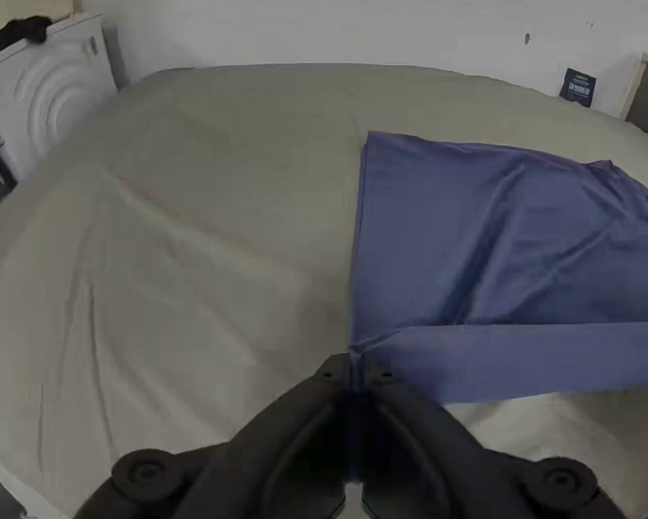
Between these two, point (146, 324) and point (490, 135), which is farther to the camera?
point (490, 135)

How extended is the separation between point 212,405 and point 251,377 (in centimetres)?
3.8

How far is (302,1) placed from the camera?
0.705 meters

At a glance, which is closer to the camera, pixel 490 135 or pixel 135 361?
pixel 135 361

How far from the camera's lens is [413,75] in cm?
69.0

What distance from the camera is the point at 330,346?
0.744 ft

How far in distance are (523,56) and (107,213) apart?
127.9cm

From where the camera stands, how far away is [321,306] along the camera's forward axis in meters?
0.249

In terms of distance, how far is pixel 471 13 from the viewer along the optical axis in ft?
2.132

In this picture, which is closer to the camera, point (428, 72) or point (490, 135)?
point (490, 135)

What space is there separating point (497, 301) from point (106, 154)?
66.4cm

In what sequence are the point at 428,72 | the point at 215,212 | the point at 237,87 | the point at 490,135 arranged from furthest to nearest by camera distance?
the point at 428,72 > the point at 237,87 > the point at 490,135 > the point at 215,212

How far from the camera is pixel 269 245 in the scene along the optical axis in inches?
11.52

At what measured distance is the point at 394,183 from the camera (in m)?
0.332

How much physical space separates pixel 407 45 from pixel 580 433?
1083mm

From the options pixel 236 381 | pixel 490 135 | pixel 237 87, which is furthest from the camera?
pixel 237 87

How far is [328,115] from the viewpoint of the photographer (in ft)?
1.592

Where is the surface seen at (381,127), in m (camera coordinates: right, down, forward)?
(0.093, -0.220, 0.450)

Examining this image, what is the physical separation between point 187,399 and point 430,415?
0.200 m

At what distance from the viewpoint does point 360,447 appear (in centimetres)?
8.8

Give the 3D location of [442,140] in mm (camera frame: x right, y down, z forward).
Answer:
(193, -196, 427)

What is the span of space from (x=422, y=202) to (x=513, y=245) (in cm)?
11.0

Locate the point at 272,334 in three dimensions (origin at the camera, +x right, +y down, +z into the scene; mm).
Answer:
(-43, 61, 234)
